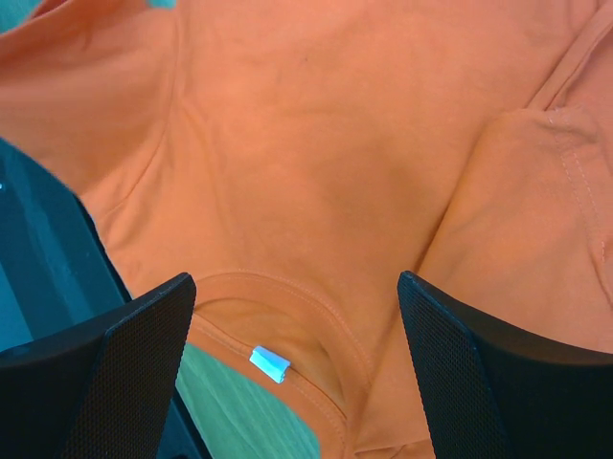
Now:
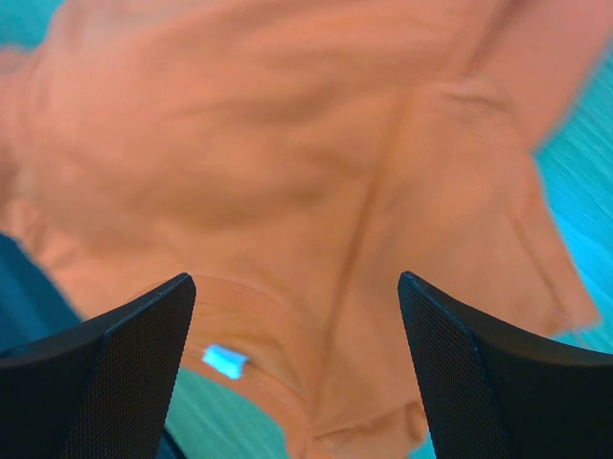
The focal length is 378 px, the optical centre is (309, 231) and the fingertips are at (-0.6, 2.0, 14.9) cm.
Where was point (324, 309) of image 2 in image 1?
[376, 322]
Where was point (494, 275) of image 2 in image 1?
[562, 314]
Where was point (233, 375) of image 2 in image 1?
[276, 378]
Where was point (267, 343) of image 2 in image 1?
[314, 350]
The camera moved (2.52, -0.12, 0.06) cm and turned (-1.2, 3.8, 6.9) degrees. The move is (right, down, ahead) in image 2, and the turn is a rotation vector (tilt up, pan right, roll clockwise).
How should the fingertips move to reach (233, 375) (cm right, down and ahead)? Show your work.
In image 1: (276, 378)
Lens distortion: small
Without the rotation = (276, 378) rotated by (1.2, -3.8, -6.9) degrees = (268, 374)
Shift in x = 268 - 233 = 35 px
Pixels from centre = 268 - 309 = -41 px
Depth = (focal length * move right - pixels from centre * move ahead) / shift = (378 * 2.52 - (-41) * 0.06) / 35 = (952.56 - (-2.46)) / 35 = 955.02 / 35 = 27.3 cm
Right of the camera = (x - centre x) * depth / focal length = (233 - 309) * 27.3 / 378 = -5.5 cm
Down from the camera = (y - centre y) * depth / focal length = (375 - 231) * 27.3 / 378 = 10.4 cm
Offset = (right, down, depth) - fingertips = (-5.5, 10.4, 27.3) - (-0.6, 2.0, 14.9) = (-4.9, 8.4, 12.4) cm
If I closed now, would that point be between the fingertips? no
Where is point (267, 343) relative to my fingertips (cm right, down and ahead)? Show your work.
In image 1: (314, 350)
Lens distortion: small
Without the rotation = (314, 350) rotated by (1.2, -3.8, -6.9) degrees = (303, 341)
Shift in x = 303 - 267 = 36 px
Pixels from centre = 303 - 309 = -6 px
Depth = (focal length * move right - pixels from centre * move ahead) / shift = (378 * 2.52 - (-6) * 0.06) / 36 = (952.56 - (-0.36)) / 36 = 952.92 / 36 = 26.5 cm
Right of the camera = (x - centre x) * depth / focal length = (267 - 309) * 26.5 / 378 = -2.9 cm
Down from the camera = (y - centre y) * depth / focal length = (343 - 231) * 26.5 / 378 = 7.9 cm
Offset = (right, down, depth) - fingertips = (-2.9, 7.9, 26.5) - (-0.6, 2.0, 14.9) = (-2.3, 5.9, 11.6) cm
If I closed now, would that point be between the fingertips? no
